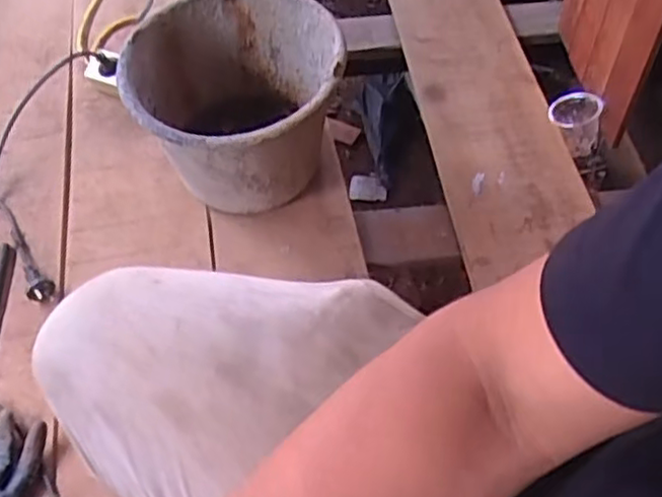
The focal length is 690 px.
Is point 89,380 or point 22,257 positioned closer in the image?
point 89,380

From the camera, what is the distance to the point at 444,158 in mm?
990

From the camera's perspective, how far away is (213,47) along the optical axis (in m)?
0.970

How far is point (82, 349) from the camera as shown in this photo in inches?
16.94

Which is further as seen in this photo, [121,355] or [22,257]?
[22,257]

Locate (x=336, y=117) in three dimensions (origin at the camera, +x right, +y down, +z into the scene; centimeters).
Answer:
(1.5, -38.7, 203.2)

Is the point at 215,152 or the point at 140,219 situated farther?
the point at 140,219

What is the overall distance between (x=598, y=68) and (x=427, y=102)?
9.32 inches

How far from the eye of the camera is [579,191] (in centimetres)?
87.6

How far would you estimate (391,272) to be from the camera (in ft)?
3.005

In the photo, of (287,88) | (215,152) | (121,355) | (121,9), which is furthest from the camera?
(121,9)

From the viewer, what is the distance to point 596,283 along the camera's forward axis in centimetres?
26.1

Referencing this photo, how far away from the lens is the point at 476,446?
308 millimetres

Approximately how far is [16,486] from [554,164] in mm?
745

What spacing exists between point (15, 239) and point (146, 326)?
589 mm

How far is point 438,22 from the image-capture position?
3.811ft

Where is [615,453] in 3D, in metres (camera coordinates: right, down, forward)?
(0.122, 0.088, 0.301)

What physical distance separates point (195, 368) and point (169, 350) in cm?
2.1

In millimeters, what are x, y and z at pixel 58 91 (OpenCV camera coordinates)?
(-443, -255, 1114)

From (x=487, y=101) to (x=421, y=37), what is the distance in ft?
0.593

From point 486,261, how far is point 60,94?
2.392 ft

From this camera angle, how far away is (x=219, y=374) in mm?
409

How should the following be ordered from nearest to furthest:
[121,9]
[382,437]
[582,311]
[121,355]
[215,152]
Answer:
[582,311] < [382,437] < [121,355] < [215,152] < [121,9]
